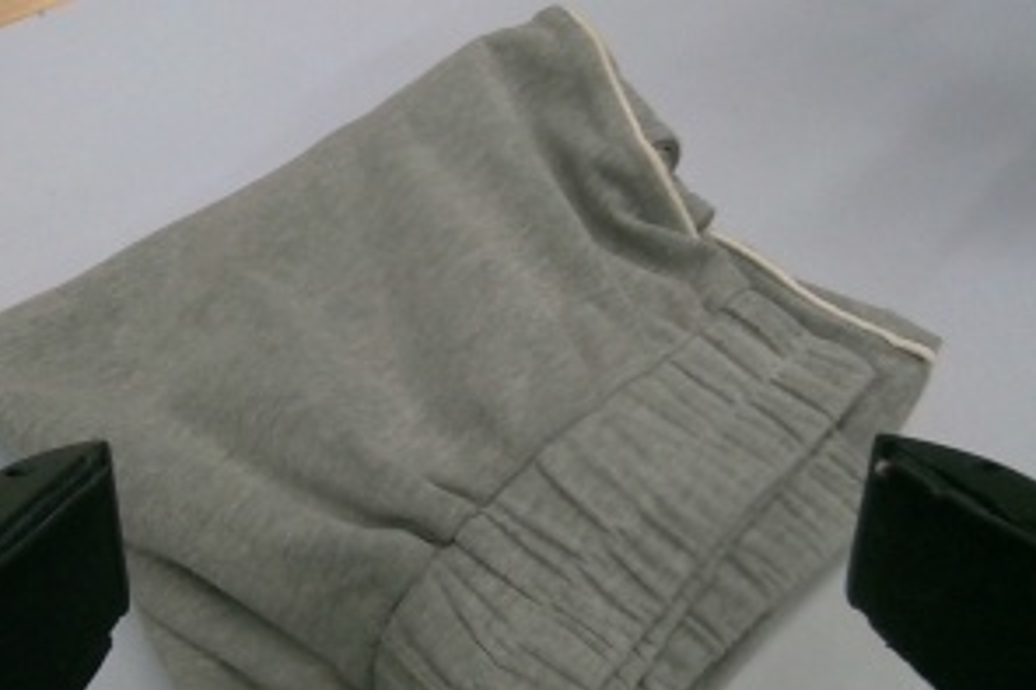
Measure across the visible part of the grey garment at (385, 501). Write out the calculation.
True span ≈ 18.6 cm
Edge pixels: (170, 667), (723, 242)
Span in the image = √((723 - 170)² + (667 - 242)²) = 697 px
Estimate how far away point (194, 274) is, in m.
0.22
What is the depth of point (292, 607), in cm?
16.4
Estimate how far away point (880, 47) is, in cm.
34.0
